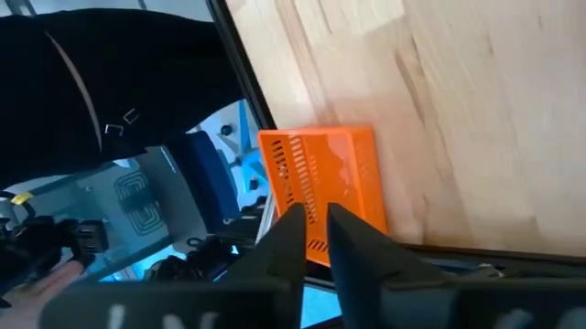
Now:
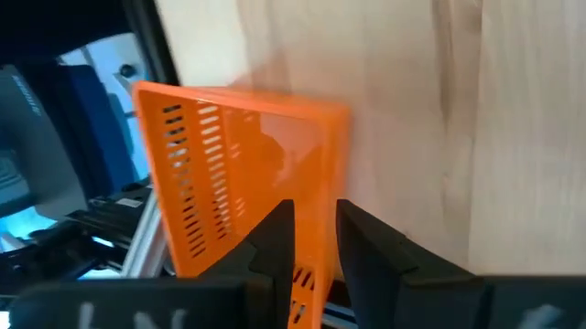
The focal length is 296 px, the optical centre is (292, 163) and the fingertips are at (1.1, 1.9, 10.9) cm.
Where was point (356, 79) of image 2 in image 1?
[371, 110]
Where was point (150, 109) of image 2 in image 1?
[265, 145]
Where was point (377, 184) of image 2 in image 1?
[398, 169]
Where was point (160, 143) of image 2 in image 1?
[273, 162]
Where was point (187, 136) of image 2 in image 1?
[285, 158]
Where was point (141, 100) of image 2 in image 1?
[261, 140]
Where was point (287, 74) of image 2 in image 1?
[336, 114]
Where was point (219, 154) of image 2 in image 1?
[304, 167]
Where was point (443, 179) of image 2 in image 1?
[434, 156]
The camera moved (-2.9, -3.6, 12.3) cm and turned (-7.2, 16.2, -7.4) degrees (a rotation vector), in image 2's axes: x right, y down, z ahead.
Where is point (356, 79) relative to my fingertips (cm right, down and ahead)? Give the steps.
Same point in image 1: (371, 110)
Lens distortion: small
Without the rotation = (371, 110) rotated by (7.2, -16.2, 7.4) degrees = (295, 78)
Parallax in x = 295 - 356 = -61 px
Pixels from centre = 295 - 292 = 3 px
Depth = (focal length * move right - pixels from centre * move ahead) / parallax = (296 * (-2.9) - 3 * 12.3) / (-61) = (-858.4 - 36.9) / (-61) = -895.3 / (-61) = 14.7 cm
Right of the camera = (x - centre x) * depth / focal length = (356 - 292) * 14.7 / 296 = 3.2 cm
Down from the camera = (y - centre y) * depth / focal length = (79 - 163) * 14.7 / 296 = -4.2 cm
Offset = (right, down, depth) - fingertips = (3.2, -4.2, 14.7) - (1.1, 1.9, 10.9) = (2.1, -6.1, 3.8) cm
Between the fingers? no
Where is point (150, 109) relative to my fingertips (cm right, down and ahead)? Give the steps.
Same point in image 1: (265, 145)
Lens distortion: small
Without the rotation = (265, 145) rotated by (7.2, -16.2, 7.4) degrees = (180, 95)
Parallax in x = 180 - 150 = 30 px
Pixels from centre = 180 - 292 = -112 px
Depth = (focal length * move right - pixels from centre * move ahead) / parallax = (296 * (-2.9) - (-112) * 12.3) / 30 = (-858.4 - (-1377.6)) / 30 = 519.2 / 30 = 17.3 cm
Right of the camera = (x - centre x) * depth / focal length = (150 - 292) * 17.3 / 296 = -8.3 cm
Down from the camera = (y - centre y) * depth / focal length = (109 - 163) * 17.3 / 296 = -3.2 cm
Offset = (right, down, depth) - fingertips = (-8.3, -3.2, 17.3) - (1.1, 1.9, 10.9) = (-9.4, -5.1, 6.4) cm
Between the fingers? no
